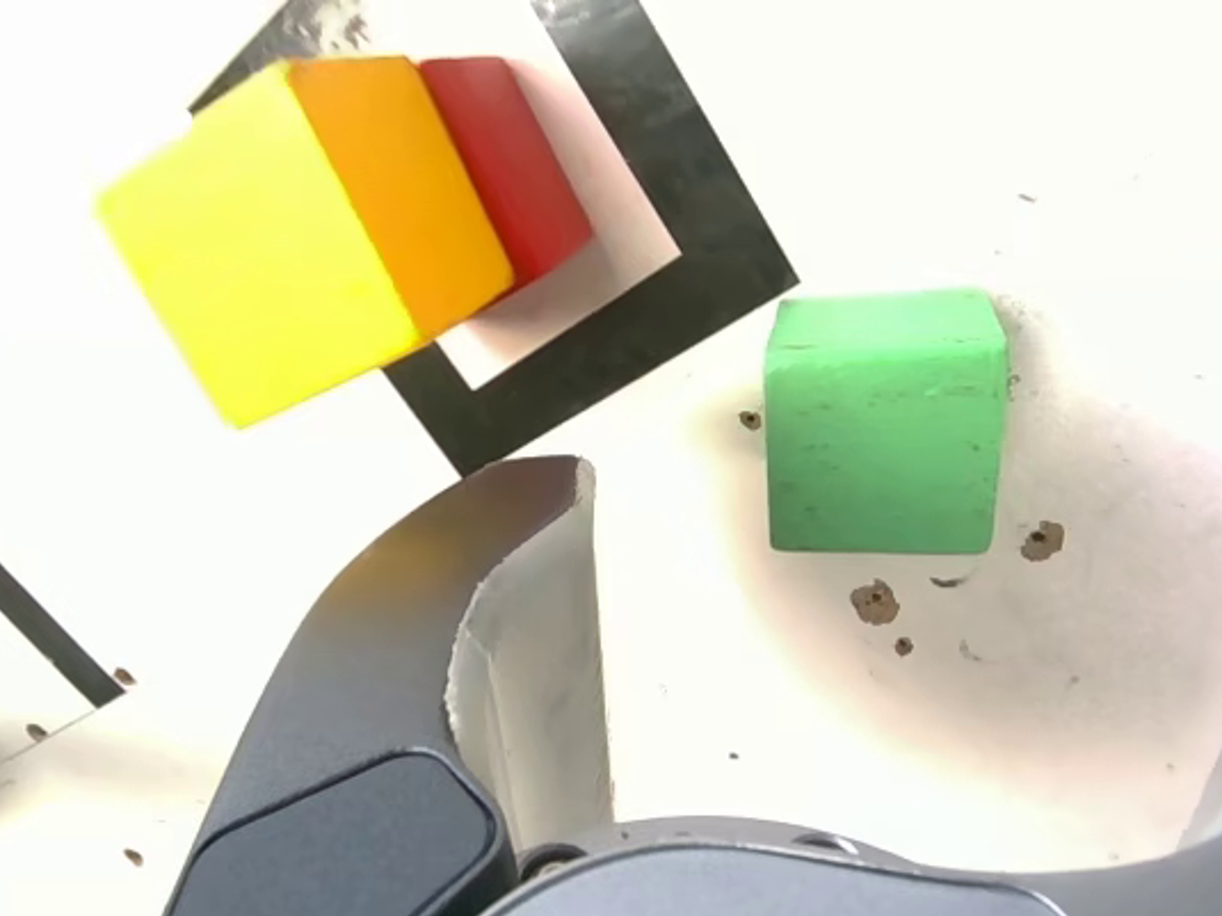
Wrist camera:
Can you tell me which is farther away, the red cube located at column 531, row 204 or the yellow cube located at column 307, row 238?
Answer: The red cube.
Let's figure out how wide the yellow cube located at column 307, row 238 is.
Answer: 5.5 cm.
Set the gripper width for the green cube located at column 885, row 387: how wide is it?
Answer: 4.0 cm.
